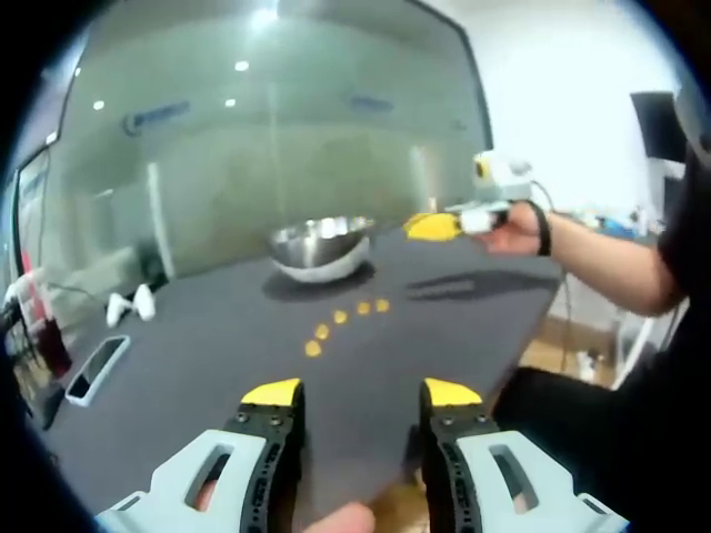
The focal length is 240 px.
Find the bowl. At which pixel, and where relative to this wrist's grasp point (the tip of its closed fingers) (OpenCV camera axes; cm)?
[320,245], offset (-5.4, -8.3, 18.7)

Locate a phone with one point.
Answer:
(97,369)

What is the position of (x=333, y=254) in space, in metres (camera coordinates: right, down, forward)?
(-0.040, -0.022, 0.322)

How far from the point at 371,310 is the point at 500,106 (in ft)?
5.22

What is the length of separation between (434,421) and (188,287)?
1.914ft

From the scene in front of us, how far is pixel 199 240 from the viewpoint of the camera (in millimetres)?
591

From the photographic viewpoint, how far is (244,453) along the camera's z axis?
4.5cm

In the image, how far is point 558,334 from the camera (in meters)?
1.08

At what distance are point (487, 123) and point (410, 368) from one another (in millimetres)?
1662

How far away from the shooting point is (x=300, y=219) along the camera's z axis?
2.483ft

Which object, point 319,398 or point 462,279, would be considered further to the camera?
point 462,279

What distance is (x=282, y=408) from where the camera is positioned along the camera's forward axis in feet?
0.25

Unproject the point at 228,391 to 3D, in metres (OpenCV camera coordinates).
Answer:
(-0.120, 0.107, 0.164)

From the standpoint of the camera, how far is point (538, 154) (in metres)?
1.01

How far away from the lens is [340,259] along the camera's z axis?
12.97 inches

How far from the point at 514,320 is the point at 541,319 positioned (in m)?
0.04

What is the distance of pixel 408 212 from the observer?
1.00 meters

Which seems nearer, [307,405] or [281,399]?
[281,399]

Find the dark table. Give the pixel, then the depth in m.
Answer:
[200, 345], 0.230 m
